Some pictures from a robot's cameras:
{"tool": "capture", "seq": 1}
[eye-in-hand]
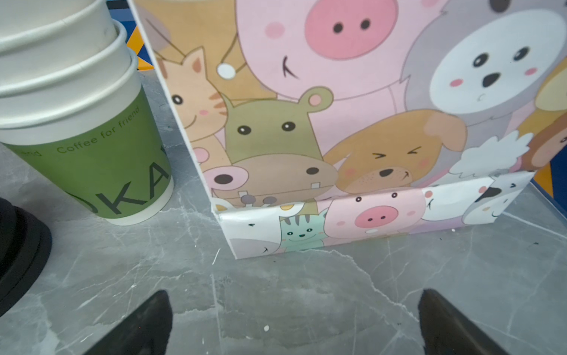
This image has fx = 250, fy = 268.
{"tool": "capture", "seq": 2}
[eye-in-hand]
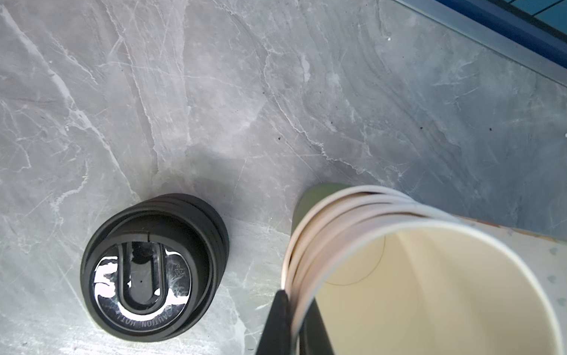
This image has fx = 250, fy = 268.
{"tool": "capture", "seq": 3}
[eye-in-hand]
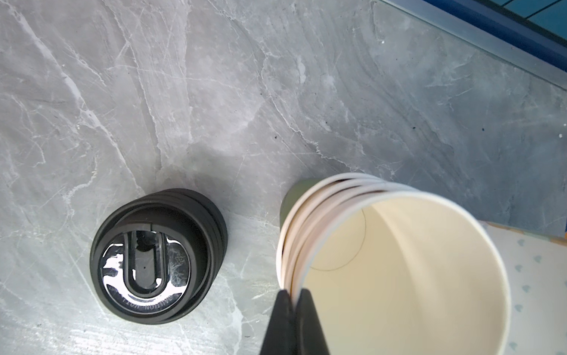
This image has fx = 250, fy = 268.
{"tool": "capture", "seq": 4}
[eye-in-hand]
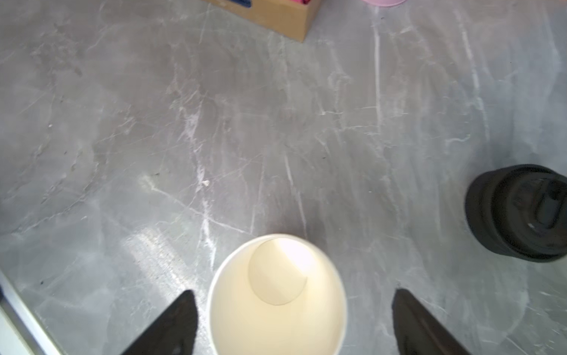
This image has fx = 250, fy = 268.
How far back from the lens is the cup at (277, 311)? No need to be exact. 26 cm
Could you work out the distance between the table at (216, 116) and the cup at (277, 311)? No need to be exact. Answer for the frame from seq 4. 20 cm
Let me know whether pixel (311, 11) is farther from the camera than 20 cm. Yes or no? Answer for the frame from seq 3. Yes
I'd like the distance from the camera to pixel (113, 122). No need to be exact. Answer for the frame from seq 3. 23 cm
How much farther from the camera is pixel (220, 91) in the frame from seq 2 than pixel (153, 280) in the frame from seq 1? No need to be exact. 4 cm
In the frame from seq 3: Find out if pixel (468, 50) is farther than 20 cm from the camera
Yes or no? Yes
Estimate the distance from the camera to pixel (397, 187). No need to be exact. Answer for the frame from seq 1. 15 cm
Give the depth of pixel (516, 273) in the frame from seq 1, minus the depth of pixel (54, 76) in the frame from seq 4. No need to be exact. -12 cm
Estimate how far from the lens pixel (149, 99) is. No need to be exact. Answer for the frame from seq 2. 21 cm
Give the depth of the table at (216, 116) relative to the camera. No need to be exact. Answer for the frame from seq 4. 29 cm
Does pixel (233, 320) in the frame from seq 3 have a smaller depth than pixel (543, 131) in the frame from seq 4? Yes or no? Yes
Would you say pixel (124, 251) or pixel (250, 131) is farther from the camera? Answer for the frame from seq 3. Pixel (250, 131)
